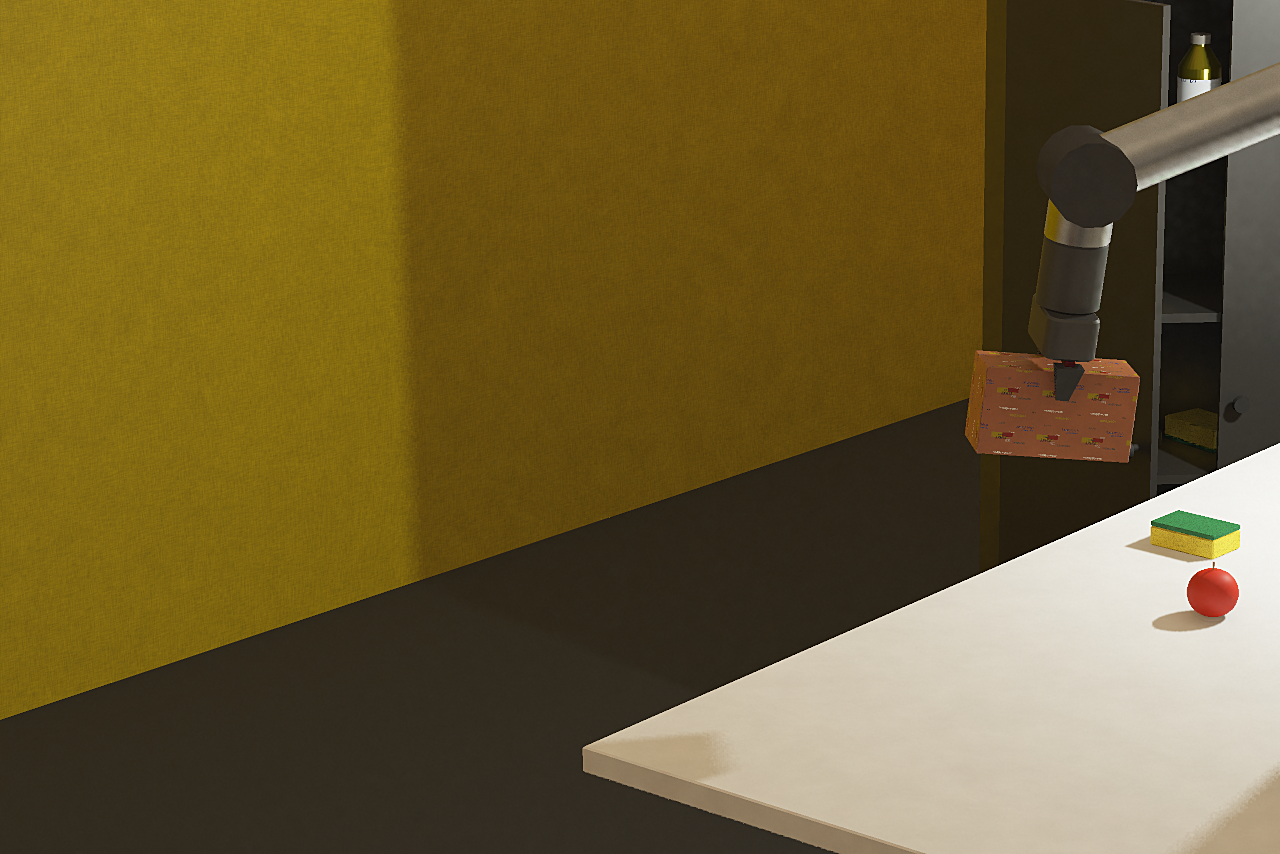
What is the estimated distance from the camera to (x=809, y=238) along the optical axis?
22.583 feet

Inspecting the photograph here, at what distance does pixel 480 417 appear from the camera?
6266 millimetres

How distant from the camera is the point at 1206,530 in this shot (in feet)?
13.124

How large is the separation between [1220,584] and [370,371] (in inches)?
101.37

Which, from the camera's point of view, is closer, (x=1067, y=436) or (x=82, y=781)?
(x=1067, y=436)

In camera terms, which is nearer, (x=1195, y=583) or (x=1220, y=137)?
(x=1220, y=137)

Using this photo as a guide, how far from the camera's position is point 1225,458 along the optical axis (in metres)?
4.991

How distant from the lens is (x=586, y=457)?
650.4cm

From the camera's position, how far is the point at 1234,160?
4.860 meters

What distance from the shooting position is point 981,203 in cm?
729.7

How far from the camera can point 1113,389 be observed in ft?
11.716

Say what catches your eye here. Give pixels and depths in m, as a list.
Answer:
- sponge [1195,534]: 3.996 m

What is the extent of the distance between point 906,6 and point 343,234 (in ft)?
5.353

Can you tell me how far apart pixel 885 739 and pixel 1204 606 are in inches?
20.80

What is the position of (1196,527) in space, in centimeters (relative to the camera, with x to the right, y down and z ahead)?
(68.9, 12.4, 401.2)

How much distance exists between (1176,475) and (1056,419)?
1.487 meters

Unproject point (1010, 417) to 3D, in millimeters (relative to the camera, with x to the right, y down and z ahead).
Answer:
(408, -10, 3569)

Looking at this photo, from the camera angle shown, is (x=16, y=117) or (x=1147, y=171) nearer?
(x=1147, y=171)
